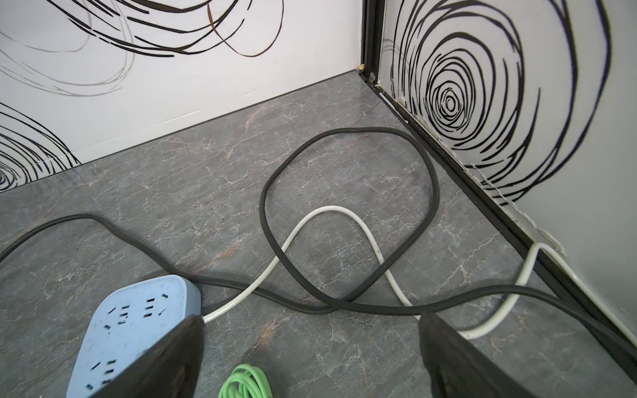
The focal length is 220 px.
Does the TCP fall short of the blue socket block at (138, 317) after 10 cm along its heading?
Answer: No
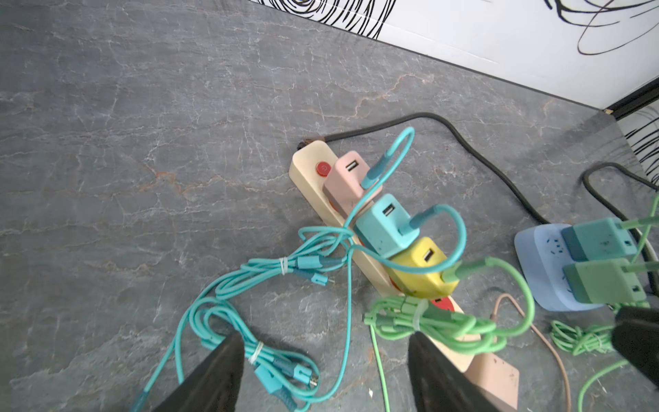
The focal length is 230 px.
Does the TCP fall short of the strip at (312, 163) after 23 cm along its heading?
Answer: No
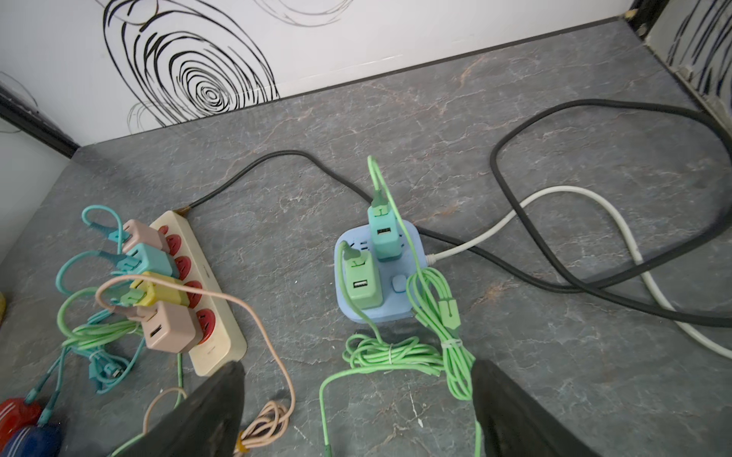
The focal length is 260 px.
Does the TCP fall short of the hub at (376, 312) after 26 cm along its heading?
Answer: No
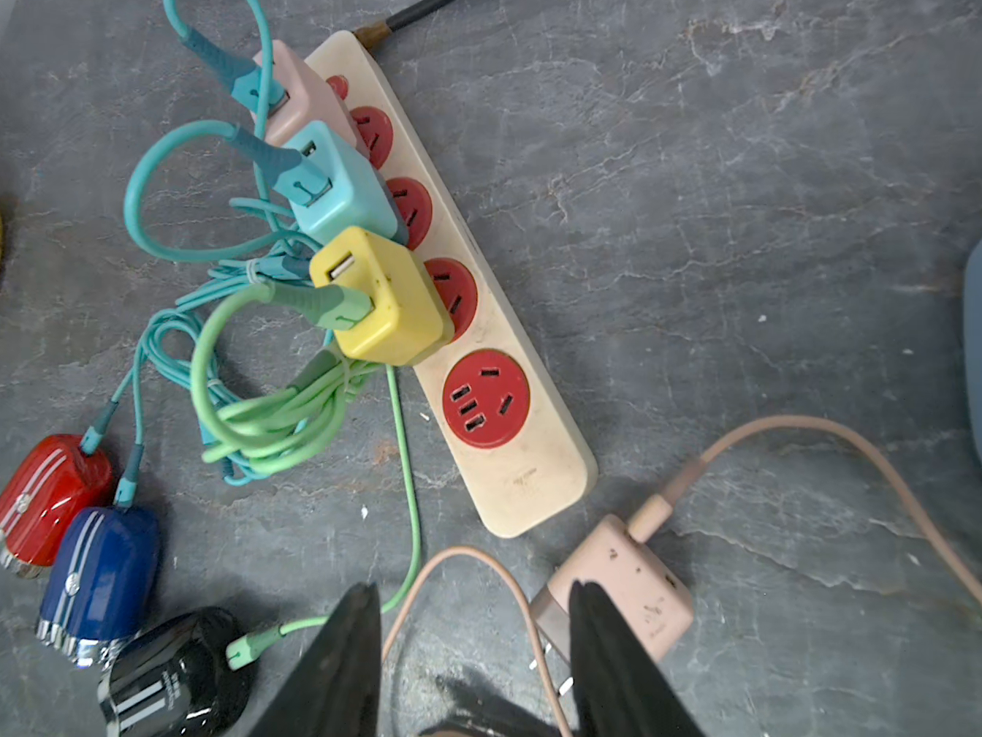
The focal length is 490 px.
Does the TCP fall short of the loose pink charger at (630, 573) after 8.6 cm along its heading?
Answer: No
